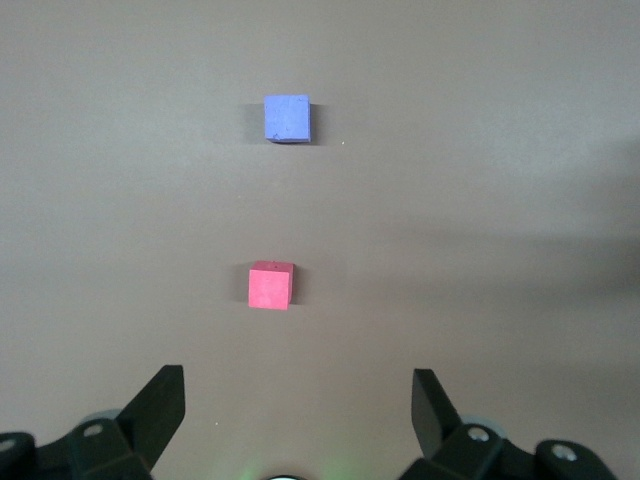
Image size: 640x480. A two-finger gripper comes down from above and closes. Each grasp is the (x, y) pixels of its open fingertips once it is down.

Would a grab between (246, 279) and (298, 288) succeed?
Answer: Yes

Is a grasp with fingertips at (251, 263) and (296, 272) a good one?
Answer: Yes

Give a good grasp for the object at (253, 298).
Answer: [[246, 281], [298, 285]]

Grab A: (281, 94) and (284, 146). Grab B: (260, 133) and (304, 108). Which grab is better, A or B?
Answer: A

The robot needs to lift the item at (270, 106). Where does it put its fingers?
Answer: [[261, 120], [317, 120]]

